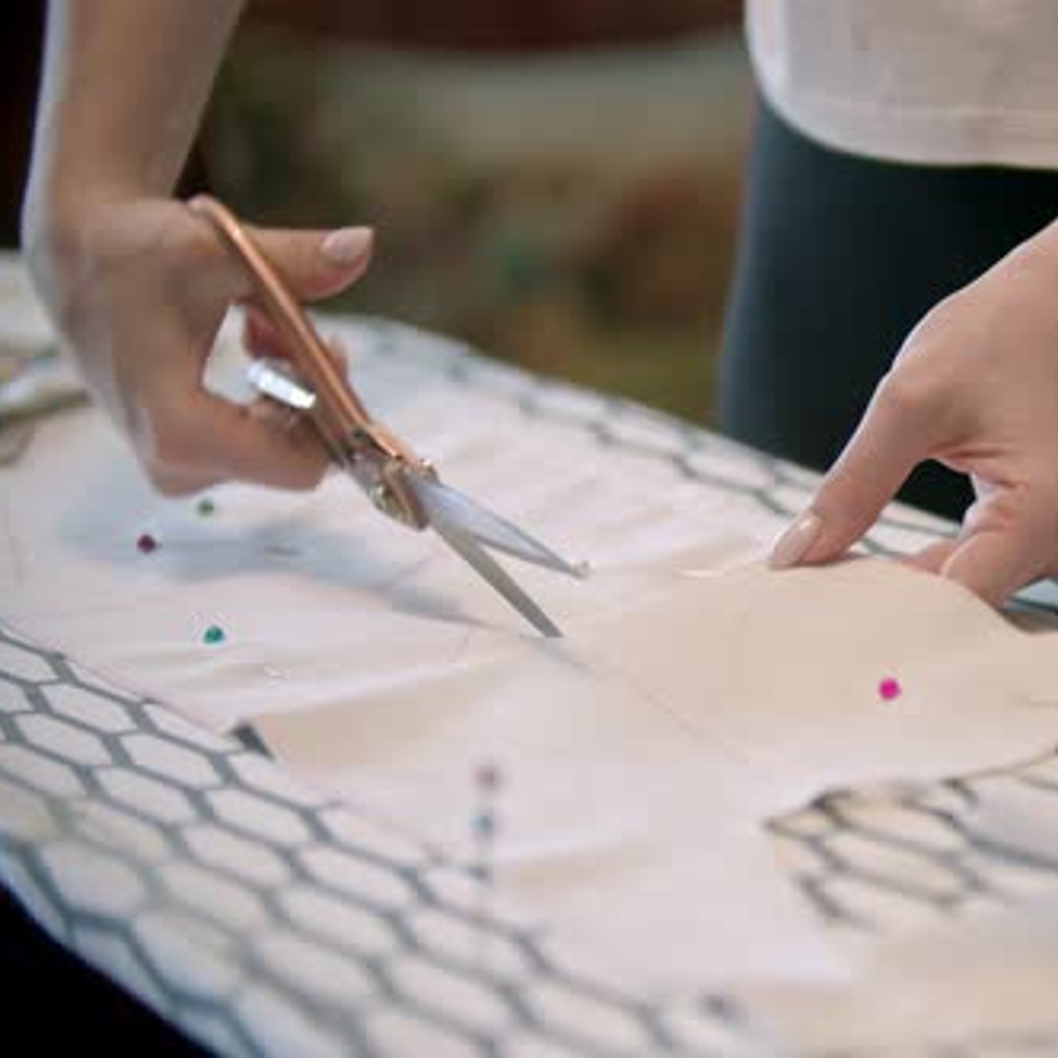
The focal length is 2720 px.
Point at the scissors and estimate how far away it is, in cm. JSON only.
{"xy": [371, 438], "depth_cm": 95.6}
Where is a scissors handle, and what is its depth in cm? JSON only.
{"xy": [326, 384], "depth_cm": 96.7}
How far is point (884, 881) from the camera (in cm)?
77.3
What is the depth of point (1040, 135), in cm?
101.3
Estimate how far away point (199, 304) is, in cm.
98.1
